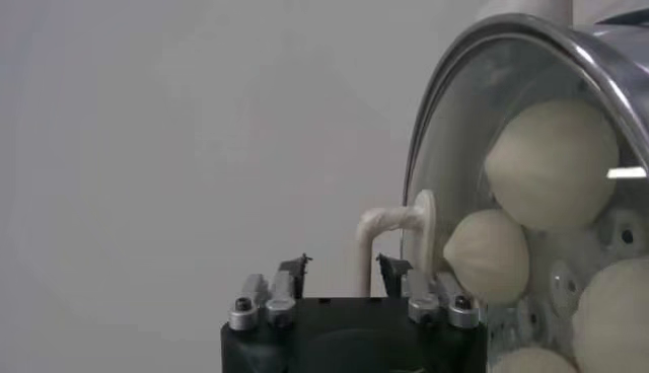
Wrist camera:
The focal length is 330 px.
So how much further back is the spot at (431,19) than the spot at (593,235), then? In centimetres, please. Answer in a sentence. Depth difference is 34.0 centimetres.
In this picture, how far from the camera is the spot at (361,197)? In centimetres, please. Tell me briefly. 52.9 centimetres, roughly.
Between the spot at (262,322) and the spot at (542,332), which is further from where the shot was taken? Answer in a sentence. The spot at (542,332) is further.
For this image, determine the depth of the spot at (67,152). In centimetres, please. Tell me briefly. Estimated at 50.9 centimetres.
